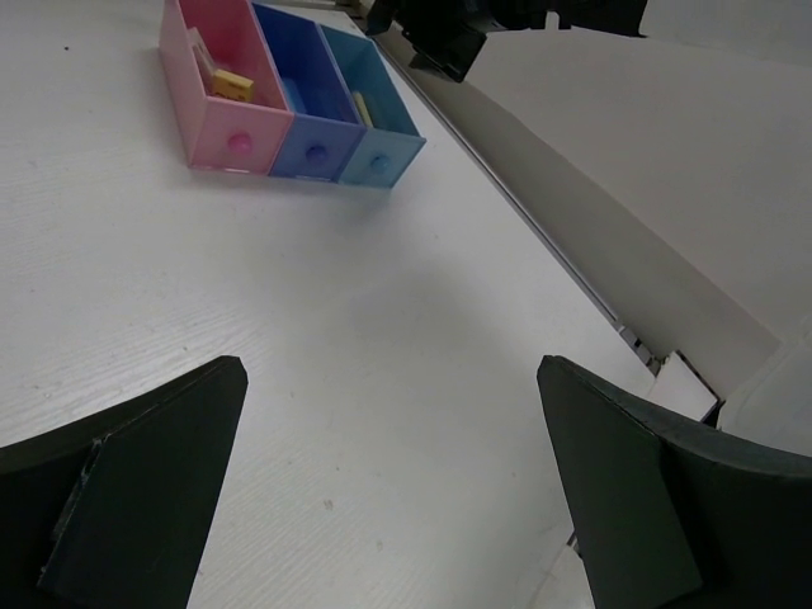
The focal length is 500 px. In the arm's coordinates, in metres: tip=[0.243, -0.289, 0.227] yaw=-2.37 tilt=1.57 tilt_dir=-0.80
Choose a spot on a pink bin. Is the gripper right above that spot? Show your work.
Pink bin: at (232, 136)
Spot straight below the gripper: (221, 537)
Gap right in the image ≈ -0.072 m, ignoring height (the point only appears right of the landing spot because of the viewpoint)
Gap up in the image ≈ 0.299 m
Image right, in the arm's axes = (cos(yaw), sin(yaw)) = (cos(-2.37), sin(-2.37)) = (-0.717, -0.697)
Image up, in the arm's axes = (-sin(yaw), cos(yaw)) = (0.697, -0.717)
Move = gap right * image right + gap up * image up = -0.072 * (-0.717, -0.697) + 0.299 * (0.697, -0.717) = (0.260, -0.164) m
Target = tip + move = (0.243, -0.289) + (0.260, -0.164) = (0.503, -0.453) m
Distance to move = sqrt(0.260^2 + (-0.164)^2) = 0.307 m
Lined up (within 0.02 m)? 0.307 >= 0.02, so no
